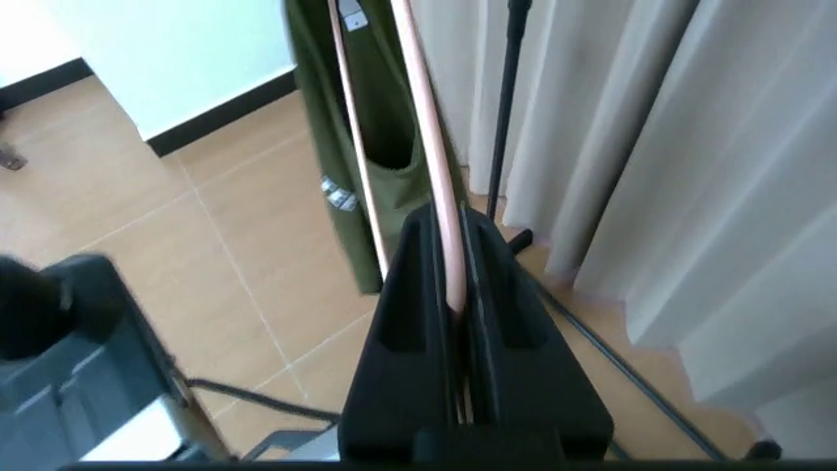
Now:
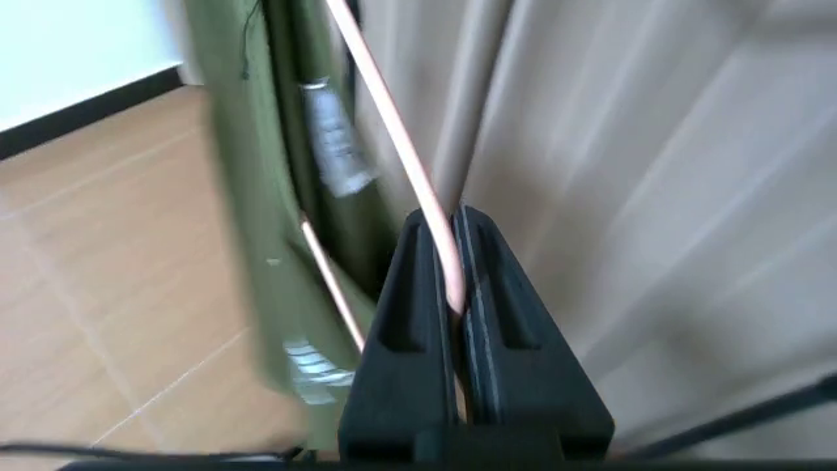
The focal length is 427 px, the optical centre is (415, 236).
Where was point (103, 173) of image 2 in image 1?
[262, 155]
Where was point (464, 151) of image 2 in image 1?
[620, 134]
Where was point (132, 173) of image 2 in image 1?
[285, 155]
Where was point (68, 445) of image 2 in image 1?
[237, 387]
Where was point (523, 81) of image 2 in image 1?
[707, 55]
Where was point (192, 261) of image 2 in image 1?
[335, 236]
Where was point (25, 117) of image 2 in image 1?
[205, 107]
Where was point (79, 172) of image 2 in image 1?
[243, 154]
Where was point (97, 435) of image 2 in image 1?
[258, 381]
